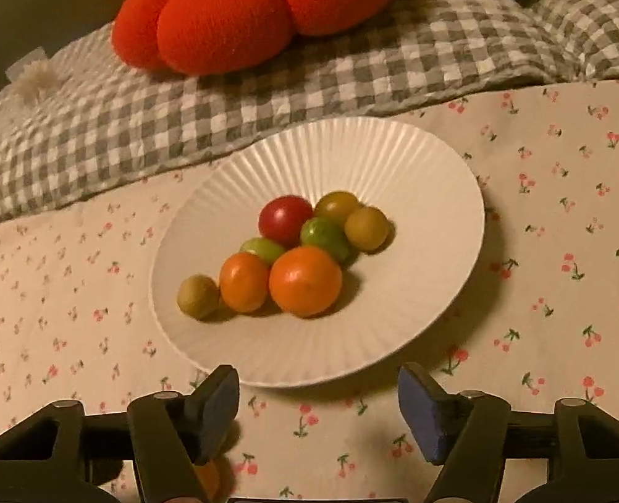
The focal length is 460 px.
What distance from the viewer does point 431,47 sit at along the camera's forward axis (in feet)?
1.23

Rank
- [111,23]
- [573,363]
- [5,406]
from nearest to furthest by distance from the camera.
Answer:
[573,363] < [5,406] < [111,23]

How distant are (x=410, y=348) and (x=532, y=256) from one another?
0.09 metres

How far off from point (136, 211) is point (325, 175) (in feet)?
0.66

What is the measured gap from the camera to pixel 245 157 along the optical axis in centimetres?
35.0

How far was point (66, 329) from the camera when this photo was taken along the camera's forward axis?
1.148ft

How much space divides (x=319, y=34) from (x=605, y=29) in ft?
0.89

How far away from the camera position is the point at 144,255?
0.37 m

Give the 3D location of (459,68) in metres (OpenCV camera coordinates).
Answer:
(0.128, -0.157, 0.358)

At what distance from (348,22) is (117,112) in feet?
0.85

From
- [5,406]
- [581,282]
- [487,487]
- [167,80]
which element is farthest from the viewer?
[167,80]

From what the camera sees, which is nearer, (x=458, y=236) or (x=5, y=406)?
(x=458, y=236)

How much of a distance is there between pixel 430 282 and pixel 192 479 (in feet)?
0.63

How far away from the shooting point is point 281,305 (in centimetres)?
26.2

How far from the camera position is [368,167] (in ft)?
1.05

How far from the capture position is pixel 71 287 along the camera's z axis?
15.09 inches

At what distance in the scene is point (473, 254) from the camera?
0.742 ft

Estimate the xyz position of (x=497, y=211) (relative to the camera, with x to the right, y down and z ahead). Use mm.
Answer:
(125, -28, 290)

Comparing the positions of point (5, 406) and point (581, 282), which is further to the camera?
point (5, 406)

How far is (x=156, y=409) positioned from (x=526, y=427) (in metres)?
0.08

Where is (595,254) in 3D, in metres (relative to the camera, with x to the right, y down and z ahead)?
(0.173, 0.001, 0.242)

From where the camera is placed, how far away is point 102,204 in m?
0.45

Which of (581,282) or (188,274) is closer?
(581,282)
